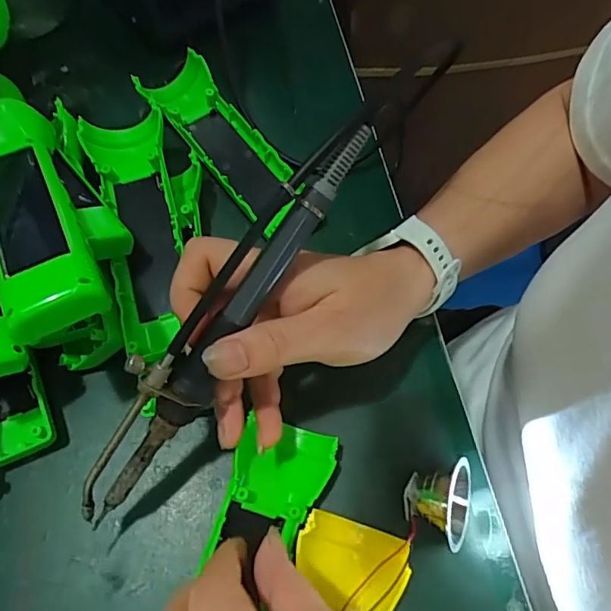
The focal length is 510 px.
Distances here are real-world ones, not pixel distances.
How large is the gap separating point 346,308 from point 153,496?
15.0 cm

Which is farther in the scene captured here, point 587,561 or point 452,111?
point 452,111

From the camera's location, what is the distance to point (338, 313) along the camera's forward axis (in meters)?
0.225

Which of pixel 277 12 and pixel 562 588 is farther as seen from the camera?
pixel 277 12

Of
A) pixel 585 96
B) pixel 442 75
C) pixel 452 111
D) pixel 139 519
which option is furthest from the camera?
pixel 452 111

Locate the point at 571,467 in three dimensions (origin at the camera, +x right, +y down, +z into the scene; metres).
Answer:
(0.110, 0.067, 0.211)

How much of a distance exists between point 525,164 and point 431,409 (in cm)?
15.9

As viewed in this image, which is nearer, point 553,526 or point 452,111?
point 553,526

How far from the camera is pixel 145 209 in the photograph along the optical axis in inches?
12.39

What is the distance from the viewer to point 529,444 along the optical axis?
0.795ft

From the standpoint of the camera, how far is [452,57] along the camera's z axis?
2.586 feet

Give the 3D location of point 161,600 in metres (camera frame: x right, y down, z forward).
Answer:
(-0.071, 0.146, 0.254)

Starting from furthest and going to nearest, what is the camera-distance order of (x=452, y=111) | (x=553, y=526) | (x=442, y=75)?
(x=452, y=111), (x=442, y=75), (x=553, y=526)

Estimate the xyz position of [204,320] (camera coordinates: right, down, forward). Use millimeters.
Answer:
(-44, 6, 223)

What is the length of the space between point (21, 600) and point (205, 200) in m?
0.256

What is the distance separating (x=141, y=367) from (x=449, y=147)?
2.439 feet

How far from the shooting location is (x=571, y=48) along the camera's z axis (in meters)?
0.735

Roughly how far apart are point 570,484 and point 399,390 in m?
0.109

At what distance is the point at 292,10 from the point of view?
424mm

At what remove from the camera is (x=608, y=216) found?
23.5 cm

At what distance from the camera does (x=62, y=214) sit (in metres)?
0.238

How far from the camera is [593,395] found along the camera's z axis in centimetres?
21.3

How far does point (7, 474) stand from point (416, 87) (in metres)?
0.653
